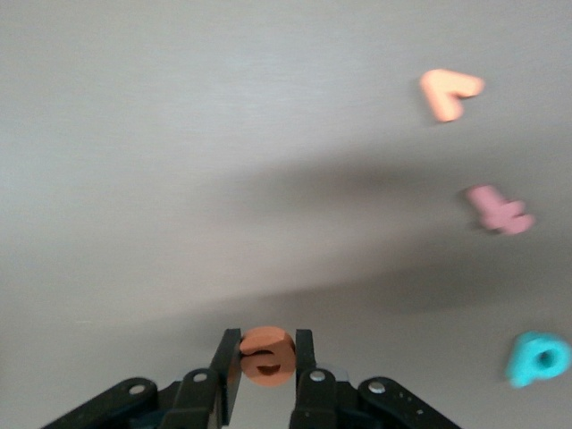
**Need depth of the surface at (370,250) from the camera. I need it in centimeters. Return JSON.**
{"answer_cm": 19.5}

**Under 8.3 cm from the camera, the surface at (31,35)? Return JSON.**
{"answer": false}

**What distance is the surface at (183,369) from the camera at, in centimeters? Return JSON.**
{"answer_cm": 22.6}

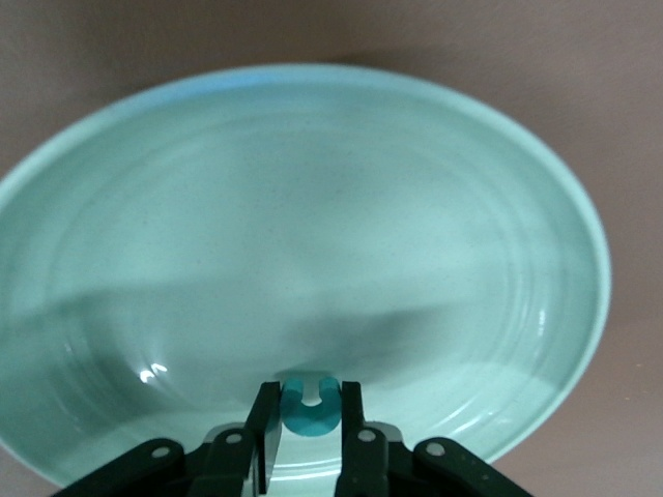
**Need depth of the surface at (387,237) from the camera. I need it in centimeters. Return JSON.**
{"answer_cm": 12.9}

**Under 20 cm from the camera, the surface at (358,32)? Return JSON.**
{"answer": true}

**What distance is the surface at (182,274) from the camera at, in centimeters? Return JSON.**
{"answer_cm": 12.6}

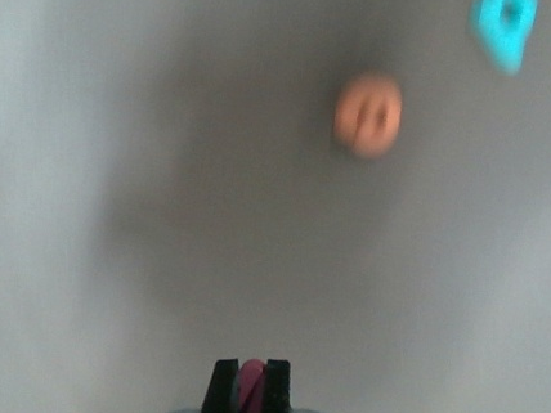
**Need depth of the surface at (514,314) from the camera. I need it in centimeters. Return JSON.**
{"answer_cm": 26.4}

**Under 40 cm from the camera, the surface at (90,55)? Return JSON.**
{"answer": true}

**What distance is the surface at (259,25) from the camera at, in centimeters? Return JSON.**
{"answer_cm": 18.9}

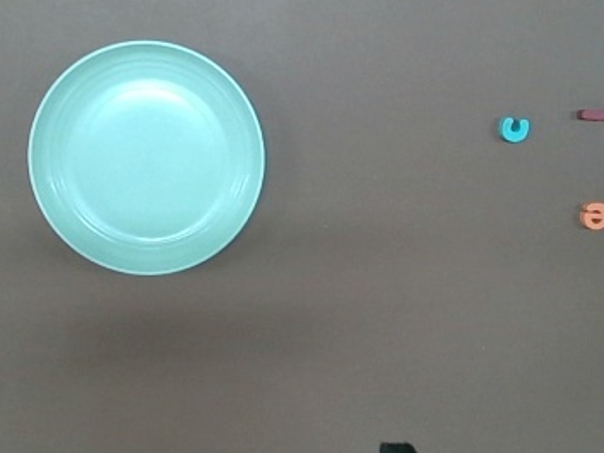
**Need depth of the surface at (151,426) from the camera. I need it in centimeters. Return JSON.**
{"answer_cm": 62.0}

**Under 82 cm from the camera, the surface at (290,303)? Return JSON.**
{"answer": true}

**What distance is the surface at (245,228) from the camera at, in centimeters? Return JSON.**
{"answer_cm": 59.7}

